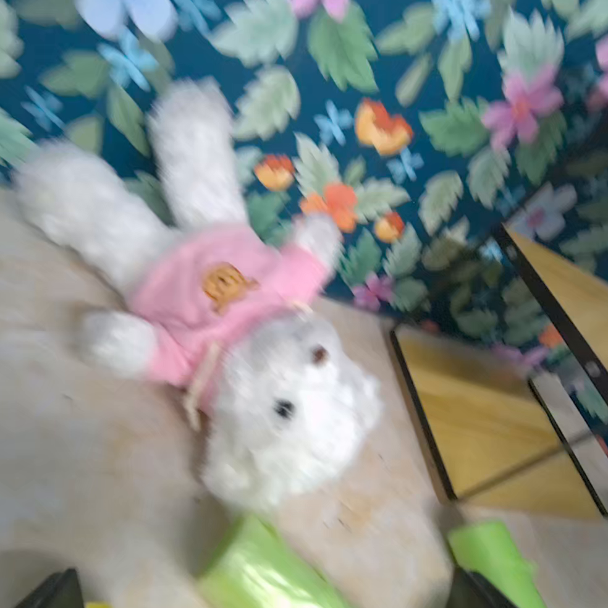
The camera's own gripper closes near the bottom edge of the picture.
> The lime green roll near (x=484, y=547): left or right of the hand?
right
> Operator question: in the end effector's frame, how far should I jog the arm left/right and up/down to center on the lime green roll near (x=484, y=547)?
right by 17.2 cm / down by 19.2 cm
